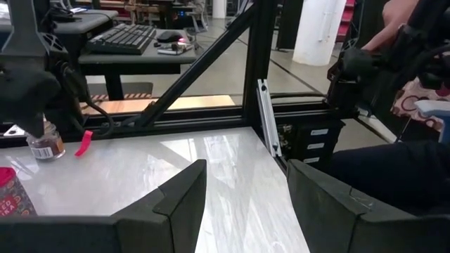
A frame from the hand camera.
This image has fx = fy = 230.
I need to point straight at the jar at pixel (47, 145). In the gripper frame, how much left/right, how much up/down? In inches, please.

Left 11.3 inches / down 3.4 inches.

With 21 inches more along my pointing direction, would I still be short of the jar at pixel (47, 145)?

No.

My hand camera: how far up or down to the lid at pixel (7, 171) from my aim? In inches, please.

Down 2.7 inches.

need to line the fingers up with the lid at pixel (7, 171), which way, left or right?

Left.

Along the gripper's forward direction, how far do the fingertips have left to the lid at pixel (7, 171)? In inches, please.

4.3 inches.

